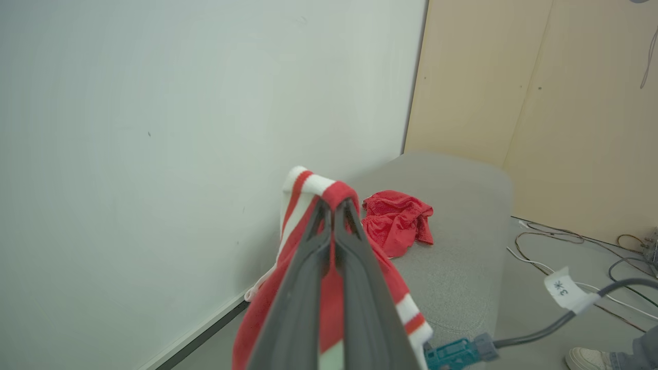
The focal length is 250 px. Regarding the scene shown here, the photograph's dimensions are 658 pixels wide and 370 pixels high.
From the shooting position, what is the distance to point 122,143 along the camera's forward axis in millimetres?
431

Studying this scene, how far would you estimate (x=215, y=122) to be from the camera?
1.870 ft

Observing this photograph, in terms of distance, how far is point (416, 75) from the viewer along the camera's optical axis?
151.6 cm

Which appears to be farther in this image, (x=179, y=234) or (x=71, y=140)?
(x=179, y=234)

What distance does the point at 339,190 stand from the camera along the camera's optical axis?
0.112 meters

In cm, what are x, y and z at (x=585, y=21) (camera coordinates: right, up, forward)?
(114.0, 78.1, 101.5)

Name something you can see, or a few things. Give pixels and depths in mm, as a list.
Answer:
- floor (561, 246): 1165 mm
- grey seat (463, 256): 582 mm
- beige panel (539, 103): 1199 mm

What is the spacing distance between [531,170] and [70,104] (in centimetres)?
175.0

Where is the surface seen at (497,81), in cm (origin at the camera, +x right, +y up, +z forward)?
(88.5, 60.3, 128.0)

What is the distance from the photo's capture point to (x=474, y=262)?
22.54 inches

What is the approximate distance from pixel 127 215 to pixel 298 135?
507mm

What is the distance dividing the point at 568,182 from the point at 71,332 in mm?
1887

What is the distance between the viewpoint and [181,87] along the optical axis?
1.614 feet

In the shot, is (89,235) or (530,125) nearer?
(89,235)

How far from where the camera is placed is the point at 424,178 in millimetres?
950

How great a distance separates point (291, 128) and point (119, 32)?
18.00 inches

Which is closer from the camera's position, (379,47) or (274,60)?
(274,60)

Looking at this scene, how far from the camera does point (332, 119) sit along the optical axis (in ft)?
3.103
